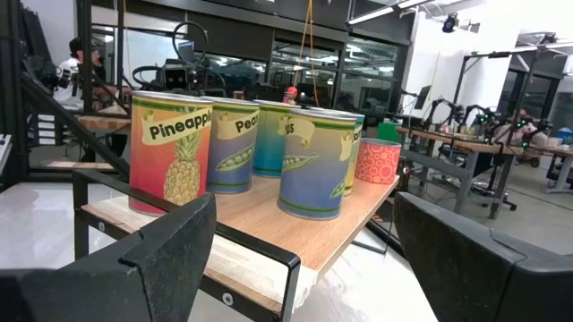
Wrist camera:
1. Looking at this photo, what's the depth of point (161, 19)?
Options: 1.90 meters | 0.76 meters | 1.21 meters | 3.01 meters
3.01 meters
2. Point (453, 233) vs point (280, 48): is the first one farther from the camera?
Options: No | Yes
No
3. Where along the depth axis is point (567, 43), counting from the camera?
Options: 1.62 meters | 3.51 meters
3.51 meters
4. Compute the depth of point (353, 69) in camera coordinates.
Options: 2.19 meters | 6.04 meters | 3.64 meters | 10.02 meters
3.64 meters
